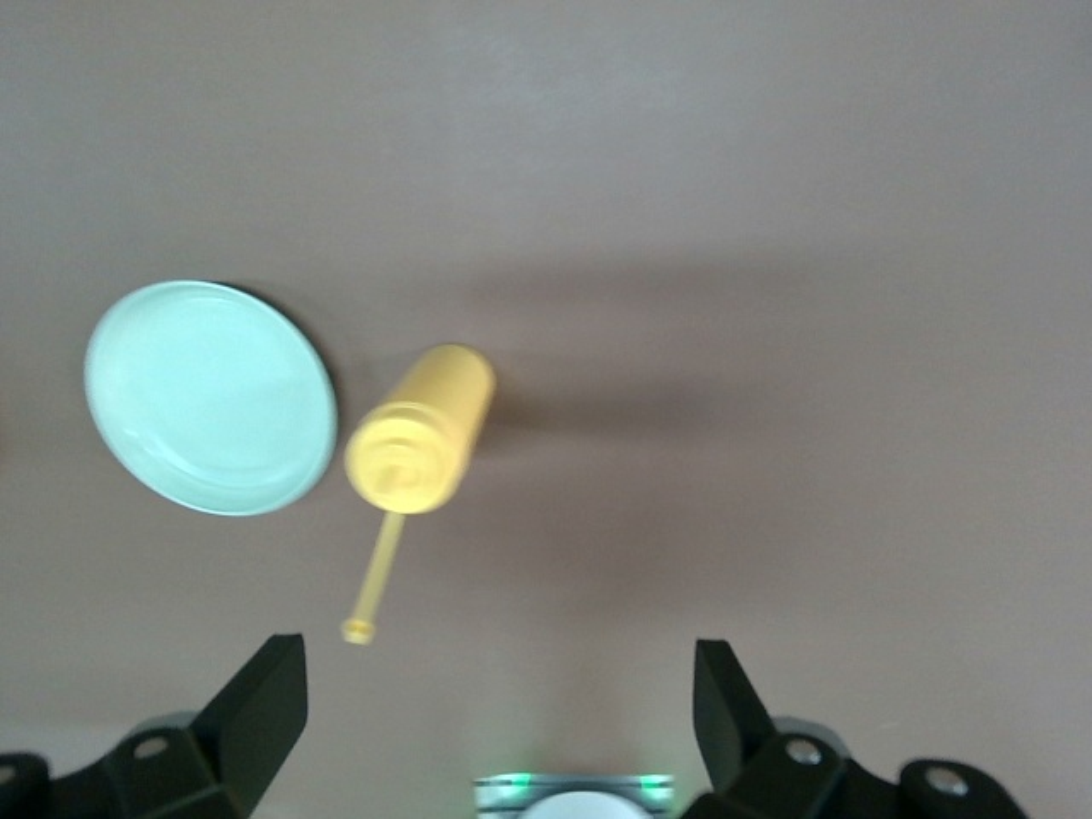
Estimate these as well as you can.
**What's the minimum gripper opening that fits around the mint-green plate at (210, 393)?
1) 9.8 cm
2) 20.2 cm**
2

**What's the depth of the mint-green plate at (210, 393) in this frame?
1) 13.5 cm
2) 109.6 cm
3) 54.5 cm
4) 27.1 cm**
3

